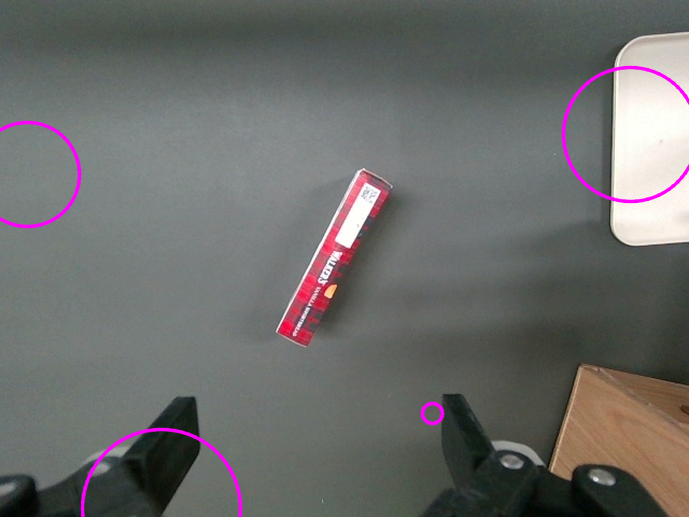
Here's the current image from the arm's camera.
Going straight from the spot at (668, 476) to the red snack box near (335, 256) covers 403 millimetres.
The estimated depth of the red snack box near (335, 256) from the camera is 474 millimetres.
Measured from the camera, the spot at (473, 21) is 509 millimetres away.
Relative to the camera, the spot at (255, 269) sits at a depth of 555 millimetres.
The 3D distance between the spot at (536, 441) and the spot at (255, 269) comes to 476 millimetres.
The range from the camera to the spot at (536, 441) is 610 millimetres.
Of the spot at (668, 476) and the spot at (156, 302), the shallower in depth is the spot at (668, 476).
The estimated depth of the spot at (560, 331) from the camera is 571 millimetres.
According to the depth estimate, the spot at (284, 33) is 510 millimetres from the camera.
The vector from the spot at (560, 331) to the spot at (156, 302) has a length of 551 millimetres.
